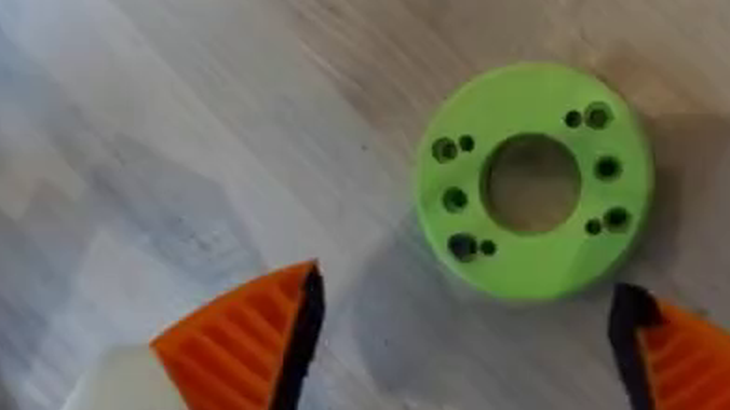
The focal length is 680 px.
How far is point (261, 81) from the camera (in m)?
0.286
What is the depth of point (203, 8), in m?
0.287
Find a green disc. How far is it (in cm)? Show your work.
Position in the image: (531, 99)
Edge pixels: (416, 181), (652, 181)
Size in pixels = 652 - 416 = 236 px
Physical size ≈ 8.7 cm
Depth = focal length × physical size / size in pixels = 680 × 8.7 / 236 = 25.1 cm
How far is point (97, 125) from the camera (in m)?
0.304
